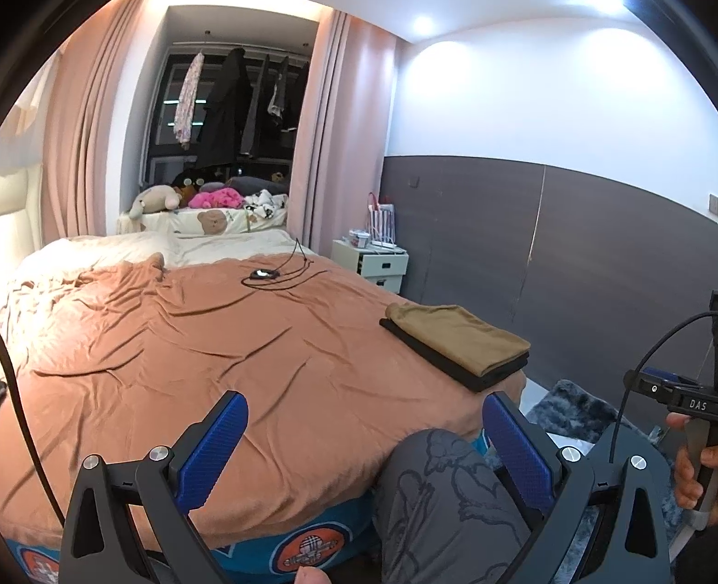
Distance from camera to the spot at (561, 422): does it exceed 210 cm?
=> no
